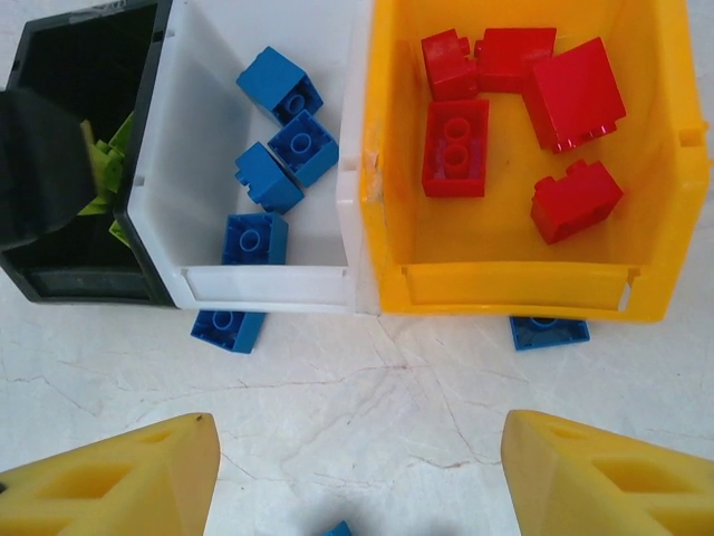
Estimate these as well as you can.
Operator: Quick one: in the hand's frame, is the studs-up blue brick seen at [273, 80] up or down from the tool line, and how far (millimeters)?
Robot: It's 58 mm up.
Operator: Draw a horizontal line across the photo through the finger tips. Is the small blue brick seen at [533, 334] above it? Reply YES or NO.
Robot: YES.
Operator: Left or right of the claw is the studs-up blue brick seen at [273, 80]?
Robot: left
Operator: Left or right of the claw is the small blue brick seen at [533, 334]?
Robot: right
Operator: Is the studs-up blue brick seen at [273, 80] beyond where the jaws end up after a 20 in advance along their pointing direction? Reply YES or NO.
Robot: NO
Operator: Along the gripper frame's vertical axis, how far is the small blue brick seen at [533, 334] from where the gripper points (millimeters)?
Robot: You'd move 43 mm down.
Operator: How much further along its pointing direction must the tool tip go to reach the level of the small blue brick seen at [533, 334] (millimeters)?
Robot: Estimated 100 mm.
